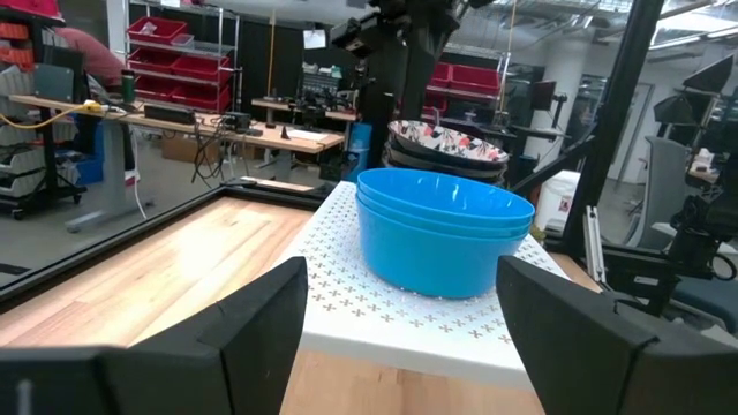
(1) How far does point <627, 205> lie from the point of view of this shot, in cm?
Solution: around 376.9 centimetres
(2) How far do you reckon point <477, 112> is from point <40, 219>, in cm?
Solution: around 423.4 centimetres
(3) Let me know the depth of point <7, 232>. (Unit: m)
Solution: around 2.334 metres
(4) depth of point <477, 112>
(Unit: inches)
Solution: around 175.9 inches
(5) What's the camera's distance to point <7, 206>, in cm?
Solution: around 249.8 centimetres
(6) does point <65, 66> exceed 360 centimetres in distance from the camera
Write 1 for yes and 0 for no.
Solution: 0
